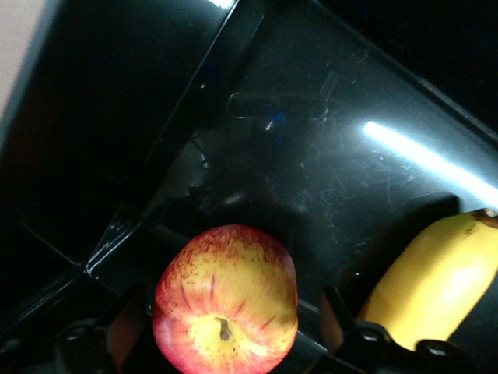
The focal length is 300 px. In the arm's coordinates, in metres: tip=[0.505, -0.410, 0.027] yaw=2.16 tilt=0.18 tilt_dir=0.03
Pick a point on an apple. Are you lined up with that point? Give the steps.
Apple: pixel (226, 300)
Going straight down, the gripper lands at: (232, 304)
Gap right in the image ≈ 0.005 m
Gap up in the image ≈ 0.027 m
Image right, in the arm's axes = (cos(yaw), sin(yaw)) = (cos(2.16), sin(2.16)) = (-0.556, 0.831)
Image up, in the arm's axes = (-sin(yaw), cos(yaw)) = (-0.831, -0.556)
Move = gap right × image right + gap up × image up = 0.005 × (-0.556, 0.831) + 0.027 × (-0.831, -0.556) = (-0.025, -0.011) m
Target = tip + move = (0.505, -0.410) + (-0.025, -0.011) = (0.480, -0.421) m
Distance to move = √((-0.025)² + (-0.011)²) = 0.027 m
Lined up (within 0.02 m)? 0.027 ≥ 0.02, so no
